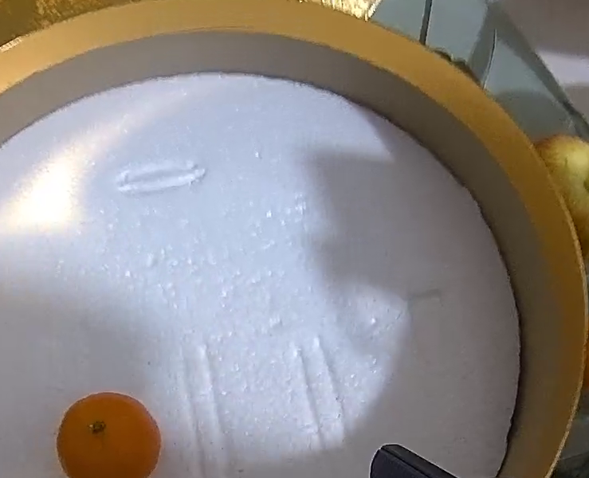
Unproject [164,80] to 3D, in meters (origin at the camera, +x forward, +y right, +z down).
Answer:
(0.367, -0.081, -0.104)

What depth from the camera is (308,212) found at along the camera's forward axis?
12.39 inches

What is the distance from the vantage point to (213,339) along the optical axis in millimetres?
271

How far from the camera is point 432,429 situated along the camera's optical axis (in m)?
0.250

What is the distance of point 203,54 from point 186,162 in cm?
7.7

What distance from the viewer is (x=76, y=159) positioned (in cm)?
33.2

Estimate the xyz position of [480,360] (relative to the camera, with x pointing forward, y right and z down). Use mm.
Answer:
(270, 90, 55)

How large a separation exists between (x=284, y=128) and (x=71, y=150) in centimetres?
12.9

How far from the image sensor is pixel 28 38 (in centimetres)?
31.0

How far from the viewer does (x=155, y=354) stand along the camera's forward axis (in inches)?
10.47

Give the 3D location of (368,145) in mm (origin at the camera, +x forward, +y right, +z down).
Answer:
(344, 44, -55)

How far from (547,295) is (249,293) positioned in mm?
143

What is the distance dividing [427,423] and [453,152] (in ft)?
0.499

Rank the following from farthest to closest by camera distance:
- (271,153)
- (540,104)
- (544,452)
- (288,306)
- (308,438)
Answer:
(540,104) → (271,153) → (288,306) → (308,438) → (544,452)

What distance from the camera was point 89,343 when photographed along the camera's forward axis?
268mm

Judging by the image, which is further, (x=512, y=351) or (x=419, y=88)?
(x=419, y=88)

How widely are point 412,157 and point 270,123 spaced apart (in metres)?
0.086

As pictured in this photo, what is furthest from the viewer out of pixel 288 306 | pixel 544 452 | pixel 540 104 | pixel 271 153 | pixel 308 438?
pixel 540 104

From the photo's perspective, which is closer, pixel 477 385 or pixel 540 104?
pixel 477 385

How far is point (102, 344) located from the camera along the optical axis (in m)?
0.268

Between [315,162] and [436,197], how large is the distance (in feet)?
0.232

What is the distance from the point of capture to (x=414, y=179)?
33.1cm

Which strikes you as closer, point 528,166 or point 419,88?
point 528,166
